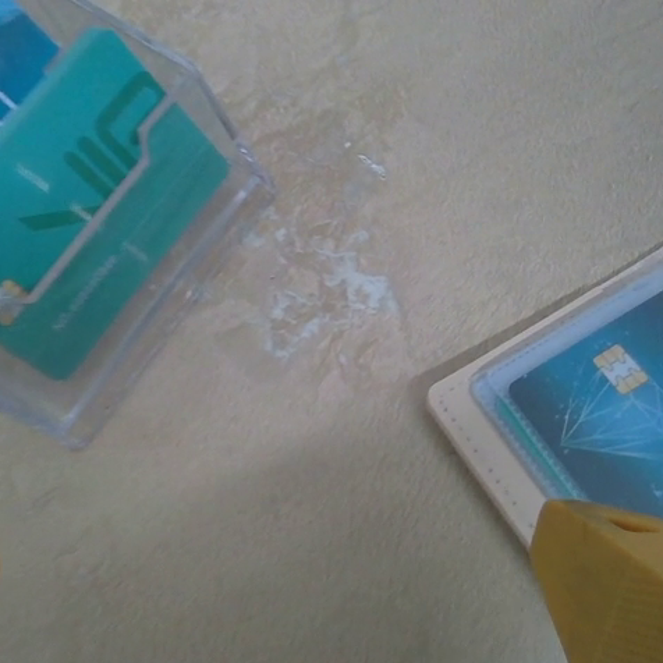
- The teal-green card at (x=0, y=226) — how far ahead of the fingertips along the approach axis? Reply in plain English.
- Something like 2.8 inches.
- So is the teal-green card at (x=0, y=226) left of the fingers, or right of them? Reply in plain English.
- Going by the photo, left.
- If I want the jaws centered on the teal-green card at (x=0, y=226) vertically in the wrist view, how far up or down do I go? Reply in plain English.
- Move 1.3 inches up.
